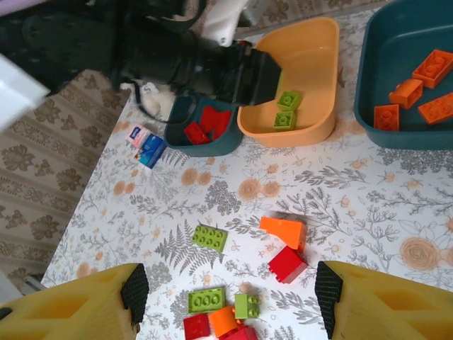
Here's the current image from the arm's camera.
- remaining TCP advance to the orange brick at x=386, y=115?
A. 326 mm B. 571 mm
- A. 326 mm
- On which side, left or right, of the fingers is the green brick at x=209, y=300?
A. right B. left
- B. left
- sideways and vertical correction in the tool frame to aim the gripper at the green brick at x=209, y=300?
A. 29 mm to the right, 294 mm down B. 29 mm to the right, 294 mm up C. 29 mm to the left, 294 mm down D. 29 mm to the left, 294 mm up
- C. 29 mm to the left, 294 mm down
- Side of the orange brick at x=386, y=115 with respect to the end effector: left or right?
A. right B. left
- A. right
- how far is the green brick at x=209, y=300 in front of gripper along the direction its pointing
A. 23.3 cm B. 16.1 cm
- A. 23.3 cm
